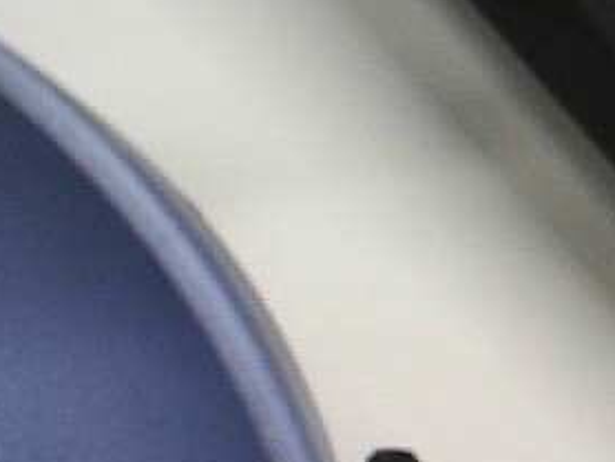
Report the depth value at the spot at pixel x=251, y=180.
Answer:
34 centimetres
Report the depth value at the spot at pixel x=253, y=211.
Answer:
35 centimetres
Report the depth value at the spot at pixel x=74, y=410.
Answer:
14 centimetres
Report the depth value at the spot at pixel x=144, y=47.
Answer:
33 centimetres
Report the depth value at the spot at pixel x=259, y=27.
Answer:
32 centimetres
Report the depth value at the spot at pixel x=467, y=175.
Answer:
33 centimetres
